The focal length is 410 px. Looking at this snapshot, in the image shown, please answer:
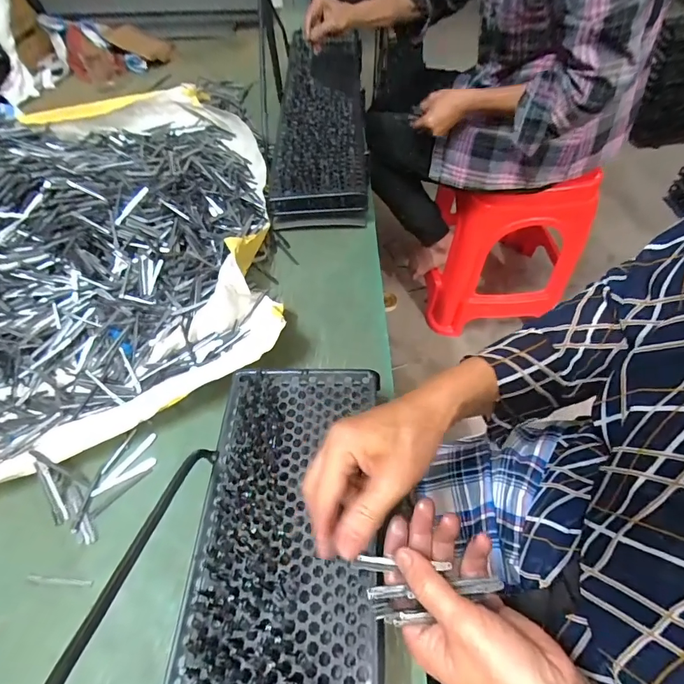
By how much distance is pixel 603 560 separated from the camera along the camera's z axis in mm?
273

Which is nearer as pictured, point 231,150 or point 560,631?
point 560,631

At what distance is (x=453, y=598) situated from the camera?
246mm

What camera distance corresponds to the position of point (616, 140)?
81.3 centimetres

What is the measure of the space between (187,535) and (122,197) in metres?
0.474

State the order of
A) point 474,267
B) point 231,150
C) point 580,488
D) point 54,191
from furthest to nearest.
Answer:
point 474,267
point 231,150
point 54,191
point 580,488

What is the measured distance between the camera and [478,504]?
0.421 meters

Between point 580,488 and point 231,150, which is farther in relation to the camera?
point 231,150

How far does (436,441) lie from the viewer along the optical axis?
284 millimetres

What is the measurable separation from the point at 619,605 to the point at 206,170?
0.732 meters

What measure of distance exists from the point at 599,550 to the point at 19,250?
2.421 feet

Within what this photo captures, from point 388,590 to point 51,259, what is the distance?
589 mm

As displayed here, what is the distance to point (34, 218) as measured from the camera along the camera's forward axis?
58.9cm

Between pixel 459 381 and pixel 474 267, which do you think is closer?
pixel 459 381

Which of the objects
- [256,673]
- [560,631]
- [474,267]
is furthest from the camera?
[474,267]

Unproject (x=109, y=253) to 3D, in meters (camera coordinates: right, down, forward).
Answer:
(-0.326, -0.124, 0.568)

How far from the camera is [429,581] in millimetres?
255

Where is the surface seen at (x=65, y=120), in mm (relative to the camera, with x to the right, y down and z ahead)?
(-531, -427, 779)

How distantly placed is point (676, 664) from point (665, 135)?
7.680 feet

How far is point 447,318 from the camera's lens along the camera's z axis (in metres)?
1.231

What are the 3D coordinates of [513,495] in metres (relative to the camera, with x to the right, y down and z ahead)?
(0.174, 0.156, 0.412)

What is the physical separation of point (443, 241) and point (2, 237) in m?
0.983

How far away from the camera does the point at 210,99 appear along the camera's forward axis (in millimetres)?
887
